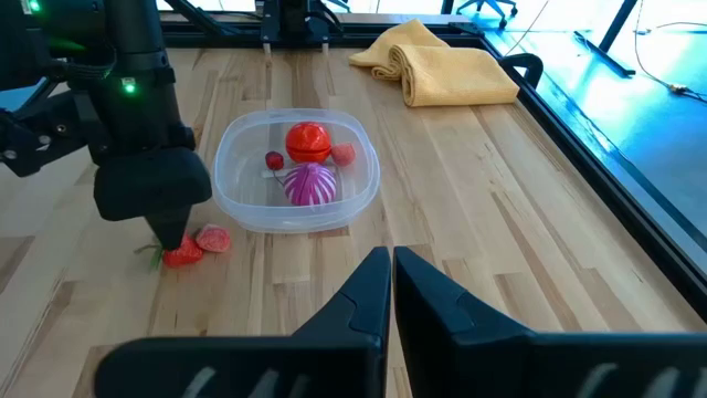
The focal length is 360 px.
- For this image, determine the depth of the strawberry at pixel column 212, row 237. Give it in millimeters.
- The camera is 349 millimeters from the strawberry at pixel column 212, row 237.
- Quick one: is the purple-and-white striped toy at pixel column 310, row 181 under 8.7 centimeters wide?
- Yes.
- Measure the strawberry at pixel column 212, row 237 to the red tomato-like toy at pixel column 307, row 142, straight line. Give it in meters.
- It comes to 0.151 meters.
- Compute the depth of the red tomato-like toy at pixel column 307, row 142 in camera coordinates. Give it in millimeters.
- Roughly 421 millimeters.
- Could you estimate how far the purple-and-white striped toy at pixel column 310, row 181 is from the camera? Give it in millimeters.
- Roughly 386 millimeters from the viewpoint.
